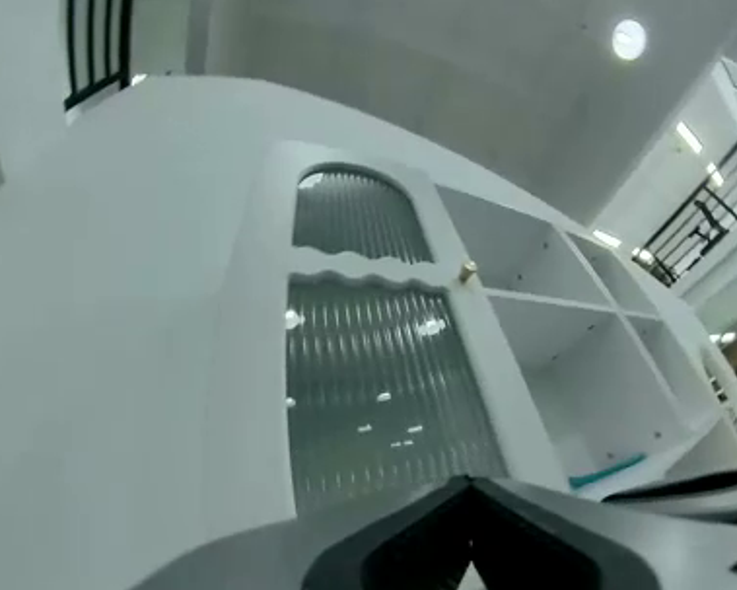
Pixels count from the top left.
The spot at <712, 279> is farther from the camera than the spot at <323, 250> by 1.879 m.
The spot at <572, 234> is at a depth of 0.692 m.
The real-world distance between the spot at <391, 143> and the spot at <323, 250> is approximately 1.355 m.
The distance from the camera to the spot at <325, 450> is 0.205 m.
The depth of the spot at <391, 143> minus the depth of the spot at <251, 195> comes out to 1.102 m.
